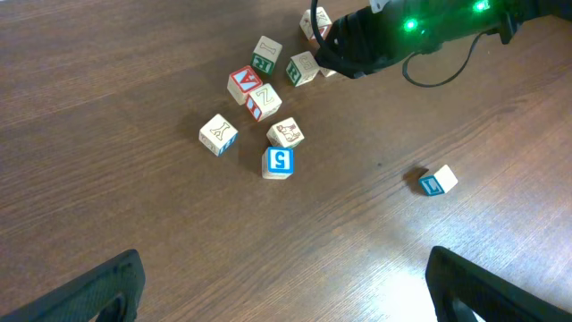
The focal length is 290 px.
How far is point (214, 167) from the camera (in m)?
0.338
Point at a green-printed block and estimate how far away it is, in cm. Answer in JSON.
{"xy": [263, 63], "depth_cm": 37.2}
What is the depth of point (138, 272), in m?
0.094
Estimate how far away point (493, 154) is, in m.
0.477
